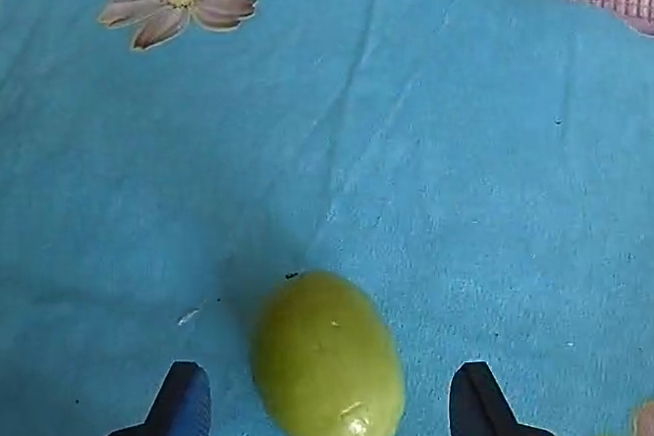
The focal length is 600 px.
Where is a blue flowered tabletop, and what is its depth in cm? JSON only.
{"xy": [524, 157], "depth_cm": 20.5}
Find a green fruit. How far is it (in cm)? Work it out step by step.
Pixel: (328, 365)
Edges: (259, 394), (394, 341)
Apparent size = √((394 − 259)² + (394 − 341)²) = 145 px
Real size ≈ 3.6 cm
Distance = focal length × real size ÷ apparent size = 600 × 3.6 ÷ 145 = 14.9 cm
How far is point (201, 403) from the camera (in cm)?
10.8
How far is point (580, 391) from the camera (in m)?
0.15
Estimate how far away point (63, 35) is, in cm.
29.2
